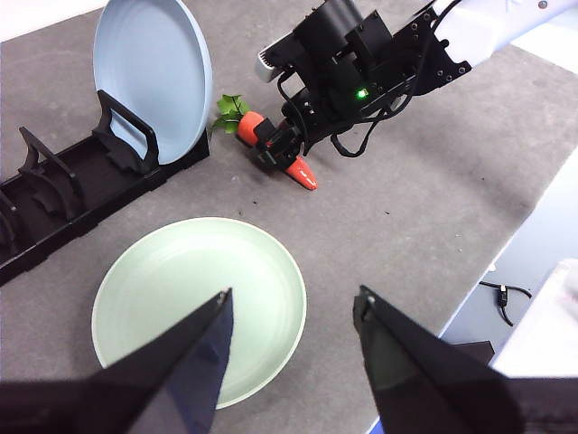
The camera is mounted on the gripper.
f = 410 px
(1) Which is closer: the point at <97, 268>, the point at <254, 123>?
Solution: the point at <97, 268>
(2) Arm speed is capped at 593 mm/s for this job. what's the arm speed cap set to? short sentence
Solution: The arm speed cap is 593 mm/s.
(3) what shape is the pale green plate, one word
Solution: Round
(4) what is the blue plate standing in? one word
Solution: Rack
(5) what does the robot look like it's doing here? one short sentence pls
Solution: A robot arm is picking up a toy carrot from the table.
